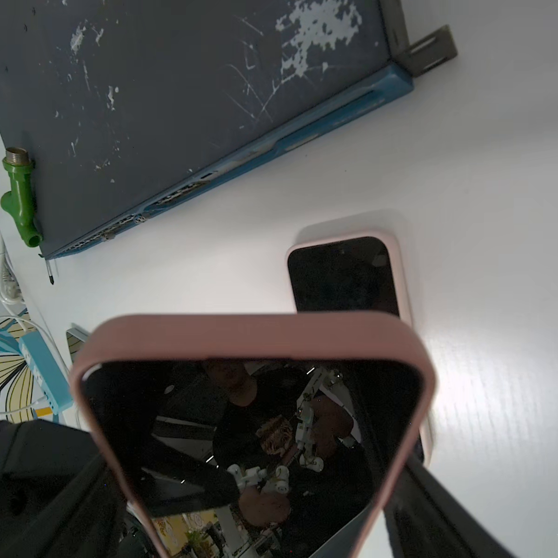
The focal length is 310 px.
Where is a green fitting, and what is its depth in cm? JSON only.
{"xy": [16, 202], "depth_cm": 36.1}
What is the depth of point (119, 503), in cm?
8.7
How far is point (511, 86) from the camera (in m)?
0.142
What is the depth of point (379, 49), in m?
0.130
